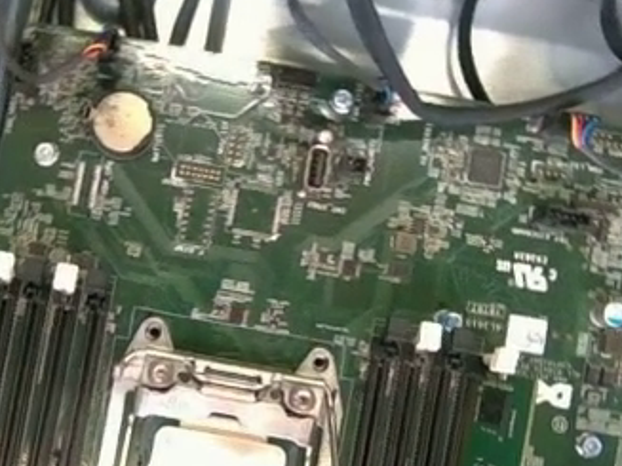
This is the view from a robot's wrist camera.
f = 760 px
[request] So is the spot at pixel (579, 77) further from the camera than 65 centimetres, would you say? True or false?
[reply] false
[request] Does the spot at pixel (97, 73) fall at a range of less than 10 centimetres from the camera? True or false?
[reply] false
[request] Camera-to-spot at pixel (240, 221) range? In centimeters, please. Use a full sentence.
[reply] In camera coordinates, the spot at pixel (240, 221) has a depth of 25.1 centimetres.
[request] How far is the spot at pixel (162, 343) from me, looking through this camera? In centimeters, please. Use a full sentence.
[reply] The range from the camera to the spot at pixel (162, 343) is 24.2 centimetres.
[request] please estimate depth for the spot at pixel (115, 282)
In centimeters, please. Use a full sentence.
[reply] The depth of the spot at pixel (115, 282) is 24.3 centimetres.
